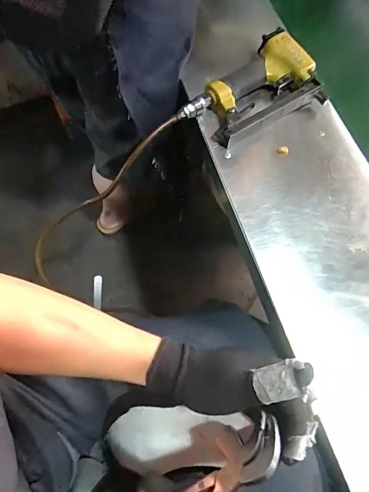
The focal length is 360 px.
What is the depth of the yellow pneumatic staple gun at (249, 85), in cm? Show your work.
Edges: (212, 141), (310, 56)
Actual size ≈ 20.2 cm
Size in the image = sqrt((310 - 212)^2 + (141 - 56)^2) = 130 px
Depth = focal length * actual size / size in the image = 360 * 20.2 / 130 = 55.9 cm
